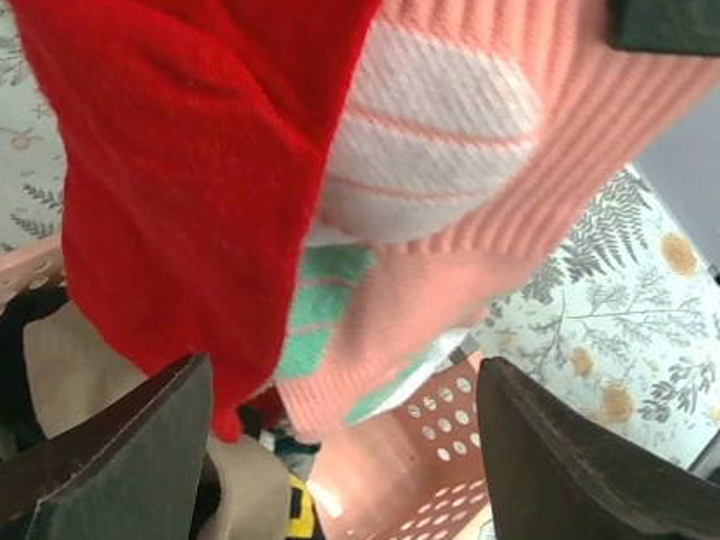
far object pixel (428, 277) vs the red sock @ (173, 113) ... Pixel (428, 277)
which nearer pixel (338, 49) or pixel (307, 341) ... Pixel (338, 49)
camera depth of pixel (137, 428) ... 101 mm
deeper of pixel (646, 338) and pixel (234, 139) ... Pixel (646, 338)
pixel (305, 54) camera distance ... 117 mm
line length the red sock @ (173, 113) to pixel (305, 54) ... 26 mm
